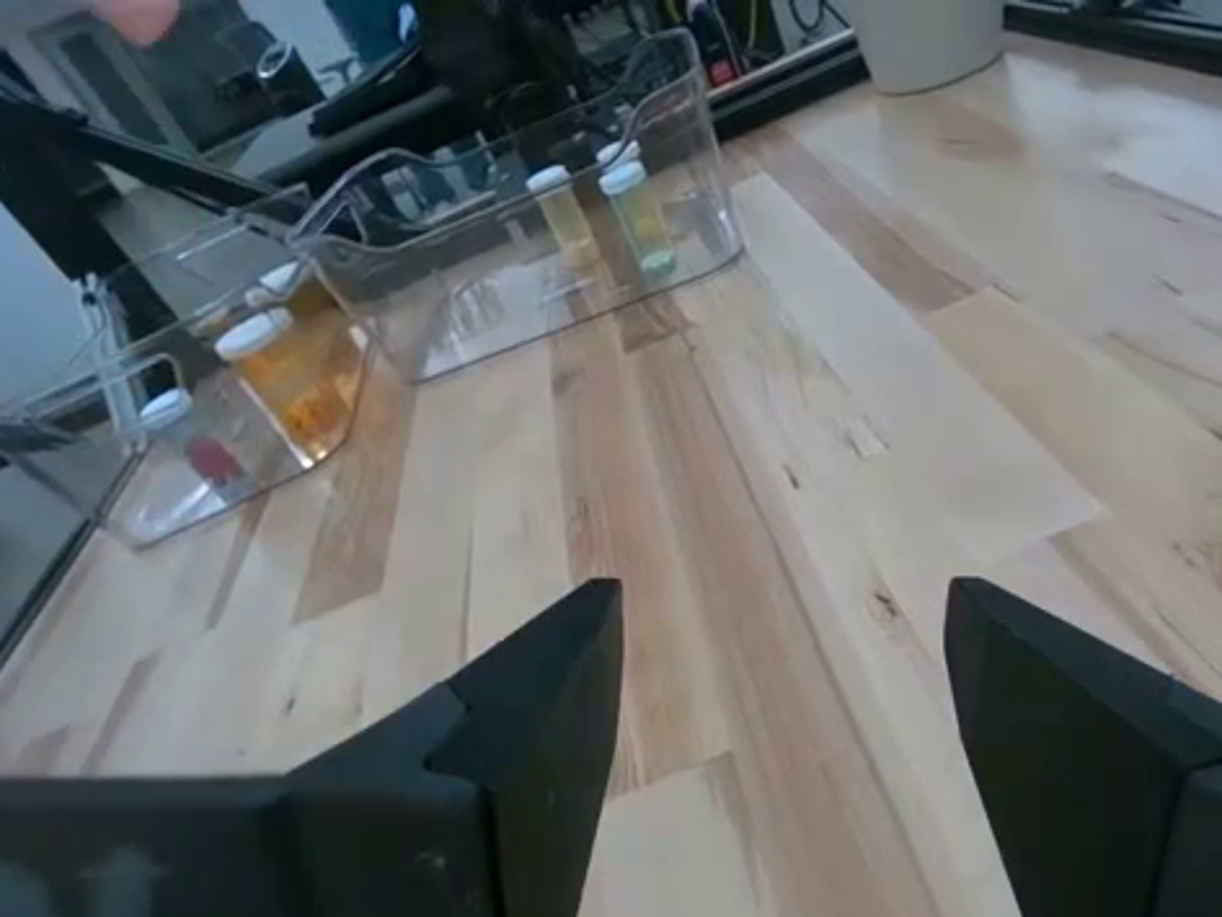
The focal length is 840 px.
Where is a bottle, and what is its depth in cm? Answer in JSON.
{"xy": [623, 182], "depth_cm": 47.4}
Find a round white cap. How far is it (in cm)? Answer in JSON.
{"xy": [169, 404], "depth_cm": 47.0}
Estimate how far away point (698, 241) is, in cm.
50.0
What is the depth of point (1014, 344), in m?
0.353
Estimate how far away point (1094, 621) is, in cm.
24.2
